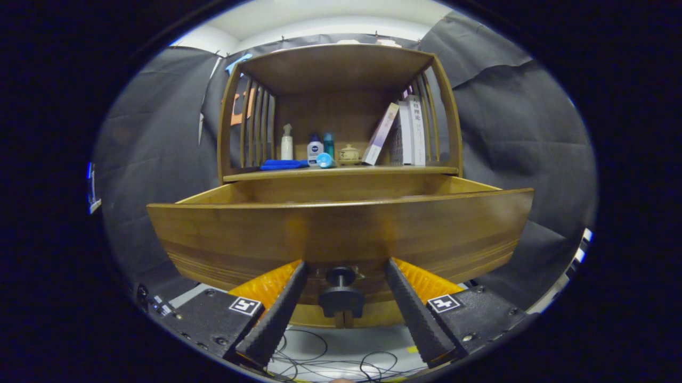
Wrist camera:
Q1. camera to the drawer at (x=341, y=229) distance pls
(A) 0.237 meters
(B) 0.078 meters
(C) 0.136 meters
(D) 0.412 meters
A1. (C)

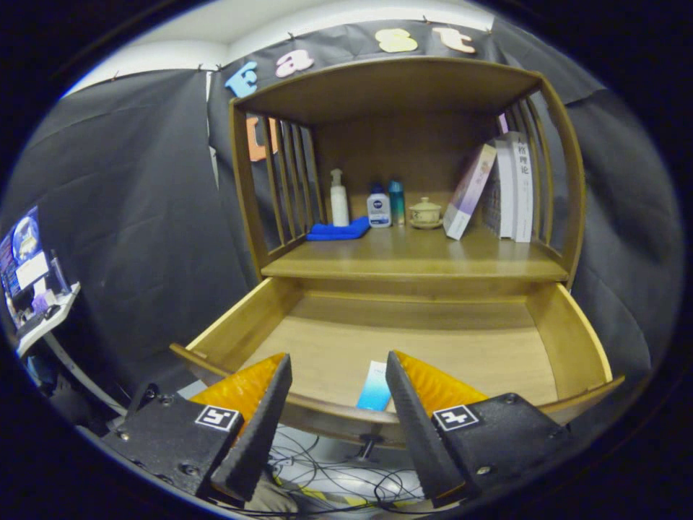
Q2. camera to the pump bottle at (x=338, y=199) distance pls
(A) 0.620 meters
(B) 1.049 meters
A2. (A)

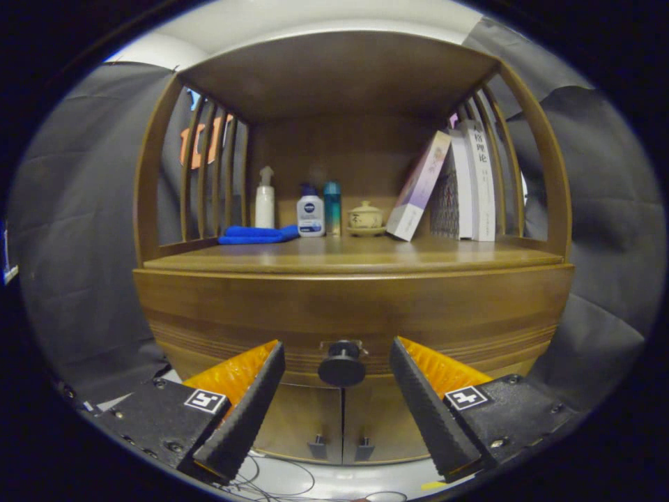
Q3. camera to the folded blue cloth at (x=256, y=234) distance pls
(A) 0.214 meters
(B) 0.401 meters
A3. (B)

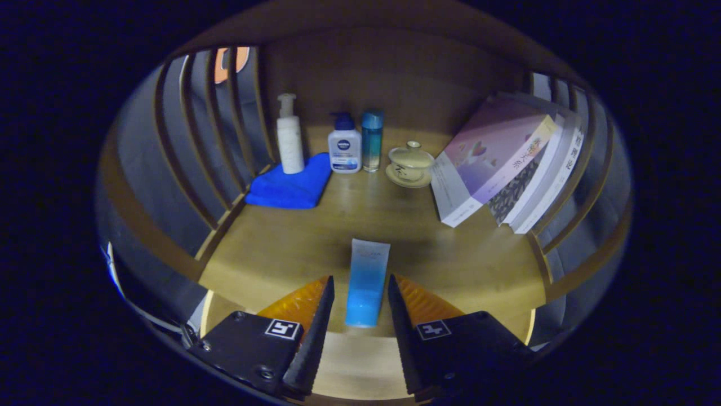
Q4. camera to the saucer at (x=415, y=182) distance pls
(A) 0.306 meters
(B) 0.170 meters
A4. (A)

